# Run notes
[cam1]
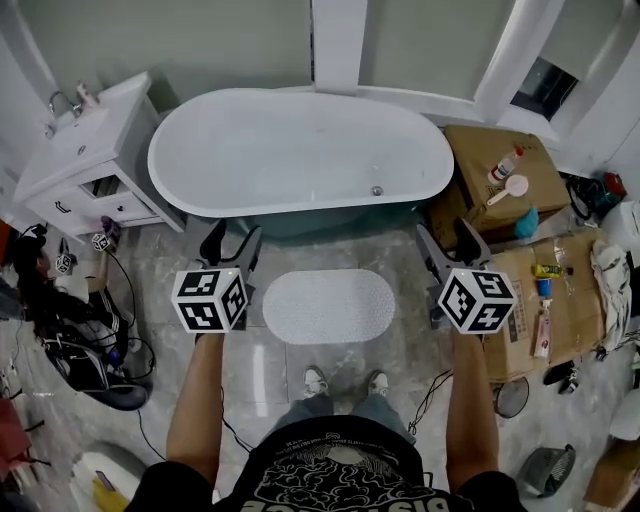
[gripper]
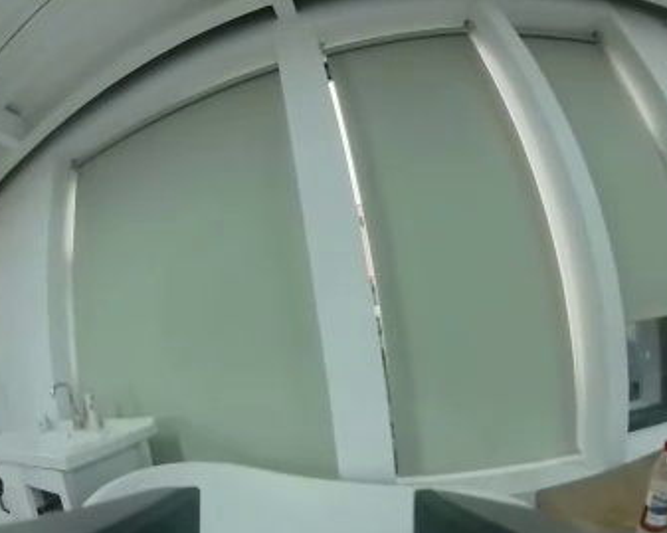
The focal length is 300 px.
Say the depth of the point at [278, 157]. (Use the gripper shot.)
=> 4.6 feet.
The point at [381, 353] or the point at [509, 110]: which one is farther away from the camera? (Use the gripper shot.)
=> The point at [509, 110].
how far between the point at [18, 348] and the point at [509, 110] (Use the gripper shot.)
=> 10.1 feet.
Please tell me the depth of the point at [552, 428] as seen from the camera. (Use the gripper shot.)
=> 3.2 feet.
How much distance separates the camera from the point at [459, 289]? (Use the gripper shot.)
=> 3.9 feet.
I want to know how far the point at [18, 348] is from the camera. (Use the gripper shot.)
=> 4.2 feet.
